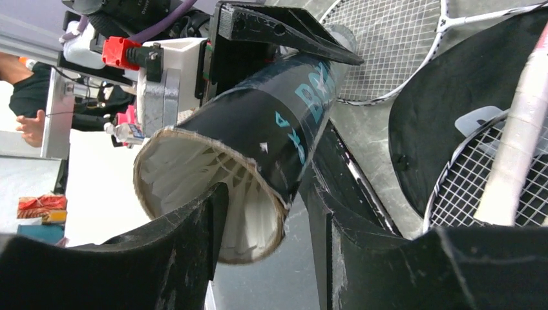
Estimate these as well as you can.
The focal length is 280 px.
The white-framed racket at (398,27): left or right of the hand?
right
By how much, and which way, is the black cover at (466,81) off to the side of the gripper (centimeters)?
21.6cm to the right
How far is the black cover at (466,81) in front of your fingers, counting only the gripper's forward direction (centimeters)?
18.3cm
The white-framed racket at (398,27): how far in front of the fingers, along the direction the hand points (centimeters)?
31.4cm
